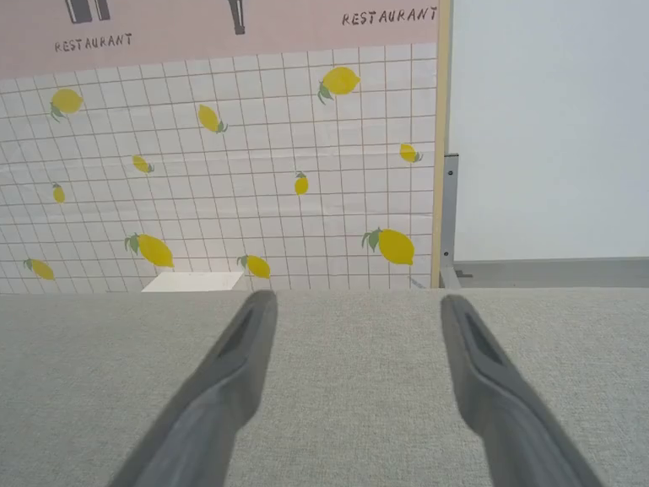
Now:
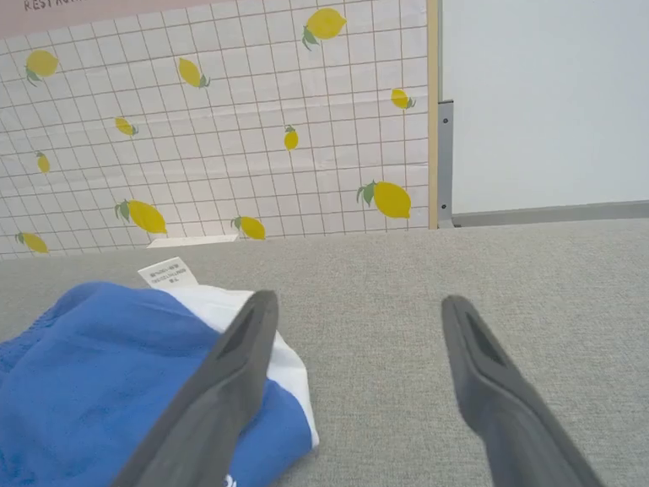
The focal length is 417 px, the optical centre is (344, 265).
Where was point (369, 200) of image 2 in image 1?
[373, 246]
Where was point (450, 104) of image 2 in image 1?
[455, 157]
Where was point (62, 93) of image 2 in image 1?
[83, 129]
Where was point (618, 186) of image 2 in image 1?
[617, 243]
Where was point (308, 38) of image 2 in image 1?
[323, 93]
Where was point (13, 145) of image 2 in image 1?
[31, 175]
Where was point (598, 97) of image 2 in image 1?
[598, 157]
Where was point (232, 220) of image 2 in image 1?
[239, 258]
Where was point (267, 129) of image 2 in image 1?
[278, 174]
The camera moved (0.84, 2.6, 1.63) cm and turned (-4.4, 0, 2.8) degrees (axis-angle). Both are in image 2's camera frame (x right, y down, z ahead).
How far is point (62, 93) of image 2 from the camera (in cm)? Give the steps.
In image 1: (83, 129)
Lens distortion: too large to triangulate
Estimated depth ≈ 85.9 cm
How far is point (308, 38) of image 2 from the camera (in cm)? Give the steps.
In image 1: (323, 93)
Lens distortion: small
With the camera's turn undone = (323, 93) rotated by (4.4, 0, -2.8) degrees = (313, 56)
Disparity in y = 56 - 38 = 18 px
Pixels from centre = 56 - 265 = -209 px
Depth = (focal length · move down - pixels from centre · move ahead) / disparity = (417 · 2.6 - (-209) · 1.63) / 18 = (1084.2 - (-340.67)) / 18 = 1424.87 / 18 = 79.2 cm
